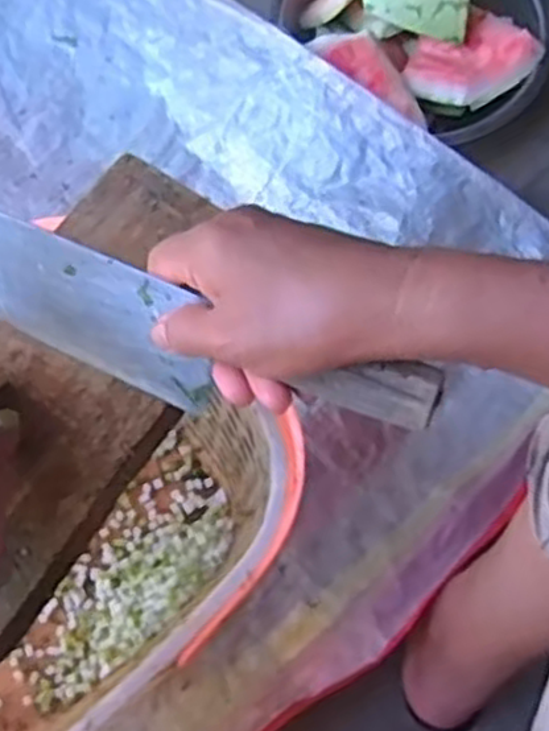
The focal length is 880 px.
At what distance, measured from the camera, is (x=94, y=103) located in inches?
34.90

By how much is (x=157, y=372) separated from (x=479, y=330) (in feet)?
0.550

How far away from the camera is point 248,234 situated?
0.349 m

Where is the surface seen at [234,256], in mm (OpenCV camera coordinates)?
(-17, -43, 345)

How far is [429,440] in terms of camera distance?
2.480 ft

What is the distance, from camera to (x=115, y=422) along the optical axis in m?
0.527

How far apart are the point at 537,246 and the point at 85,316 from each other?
48.4 centimetres

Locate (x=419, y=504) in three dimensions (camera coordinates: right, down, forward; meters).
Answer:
(0.115, 0.113, 0.724)

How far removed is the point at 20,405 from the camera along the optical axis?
0.526 metres

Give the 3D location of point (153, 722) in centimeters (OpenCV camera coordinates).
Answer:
(-9.8, 28.6, 69.7)

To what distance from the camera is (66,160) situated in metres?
0.868

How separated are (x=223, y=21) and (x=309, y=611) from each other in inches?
21.96

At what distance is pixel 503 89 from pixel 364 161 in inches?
6.39

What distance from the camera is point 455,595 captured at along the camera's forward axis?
0.644 meters

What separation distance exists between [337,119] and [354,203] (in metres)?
0.078

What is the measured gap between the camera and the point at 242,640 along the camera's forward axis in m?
0.722

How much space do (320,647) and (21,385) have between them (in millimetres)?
317

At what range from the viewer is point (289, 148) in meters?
0.826
